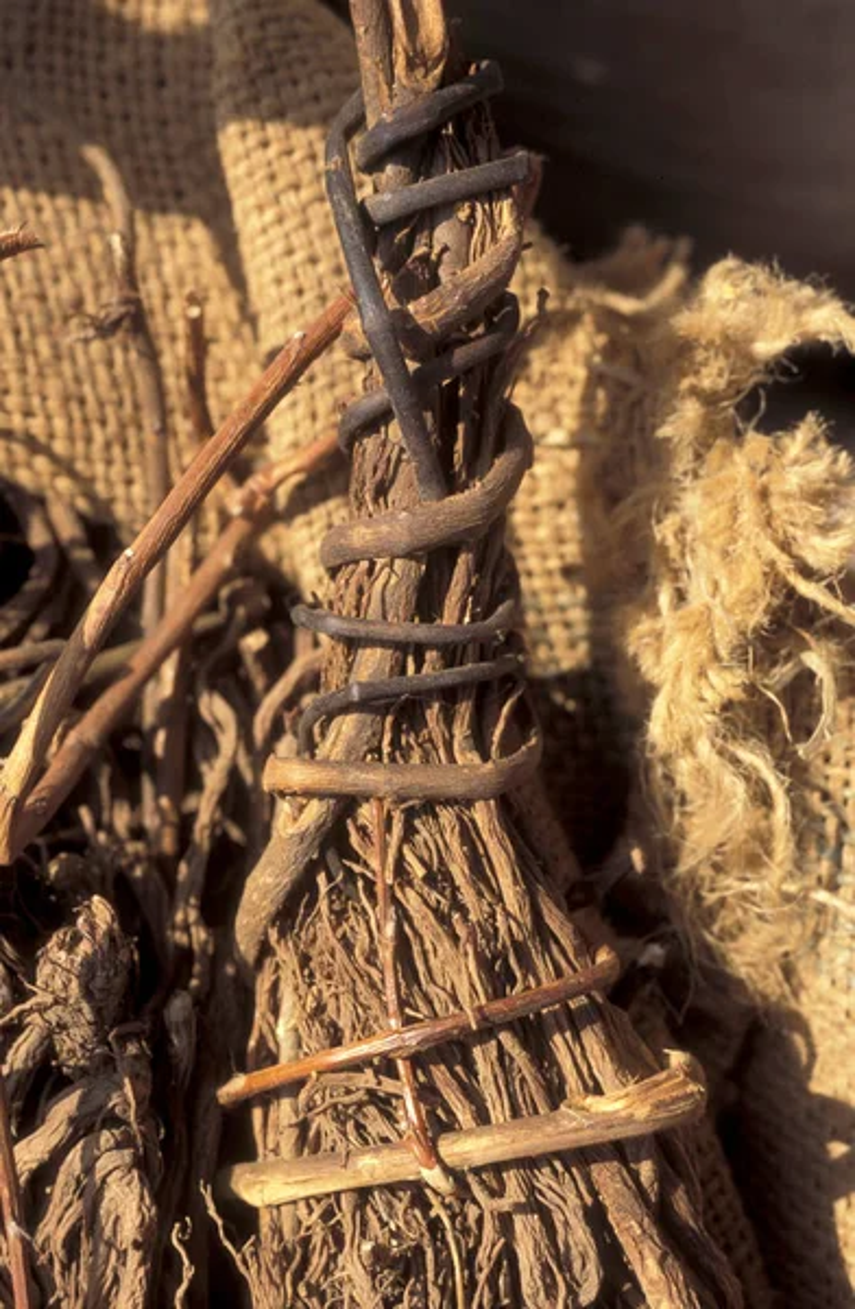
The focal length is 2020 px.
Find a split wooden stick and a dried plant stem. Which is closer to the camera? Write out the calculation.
Split wooden stick: pixel (480, 1142), depth ≈ 26.9 cm
Dried plant stem: pixel (175, 583), depth ≈ 33.7 cm
Compare the depths: 26.9 < 33.7
Closer: split wooden stick
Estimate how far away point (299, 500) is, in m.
0.338
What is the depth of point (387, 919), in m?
0.275
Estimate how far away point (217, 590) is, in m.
0.332
